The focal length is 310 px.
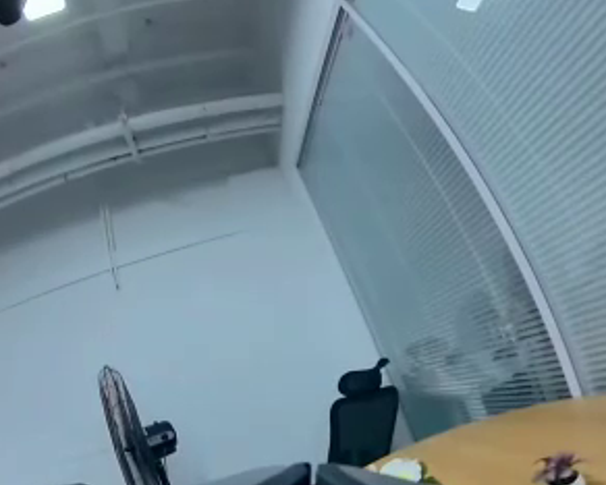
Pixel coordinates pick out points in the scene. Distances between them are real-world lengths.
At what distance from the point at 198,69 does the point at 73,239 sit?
145.6 cm

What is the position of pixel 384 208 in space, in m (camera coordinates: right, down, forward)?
(0.350, -0.153, 1.334)

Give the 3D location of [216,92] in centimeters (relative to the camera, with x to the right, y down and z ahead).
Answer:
(-65.8, -116.9, 234.9)

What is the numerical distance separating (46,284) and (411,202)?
7.227ft

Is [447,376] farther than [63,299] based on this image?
No

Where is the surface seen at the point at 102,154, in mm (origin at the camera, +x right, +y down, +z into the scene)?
(-1198, -569, 1748)

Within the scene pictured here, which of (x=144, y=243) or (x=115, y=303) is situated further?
(x=144, y=243)

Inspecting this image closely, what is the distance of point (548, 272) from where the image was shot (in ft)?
2.24

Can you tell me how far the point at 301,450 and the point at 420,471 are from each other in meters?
1.35

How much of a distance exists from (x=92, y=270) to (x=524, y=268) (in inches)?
88.06

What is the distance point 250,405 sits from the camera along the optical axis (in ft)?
5.12

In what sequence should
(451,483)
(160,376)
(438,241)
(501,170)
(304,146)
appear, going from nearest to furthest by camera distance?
1. (451,483)
2. (501,170)
3. (438,241)
4. (160,376)
5. (304,146)

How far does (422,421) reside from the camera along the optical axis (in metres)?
1.36

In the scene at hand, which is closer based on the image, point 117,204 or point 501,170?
point 501,170

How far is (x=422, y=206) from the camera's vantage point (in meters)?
1.11

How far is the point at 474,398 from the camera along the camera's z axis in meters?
1.00

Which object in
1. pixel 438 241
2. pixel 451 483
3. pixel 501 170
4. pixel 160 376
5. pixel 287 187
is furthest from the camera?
pixel 287 187

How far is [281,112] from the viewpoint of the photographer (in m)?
2.07

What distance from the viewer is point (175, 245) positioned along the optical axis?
1951 millimetres

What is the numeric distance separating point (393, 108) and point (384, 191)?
335mm

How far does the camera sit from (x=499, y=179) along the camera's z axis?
78.9 centimetres

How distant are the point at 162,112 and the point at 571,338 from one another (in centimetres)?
214.6

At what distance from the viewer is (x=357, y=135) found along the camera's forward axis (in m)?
1.39
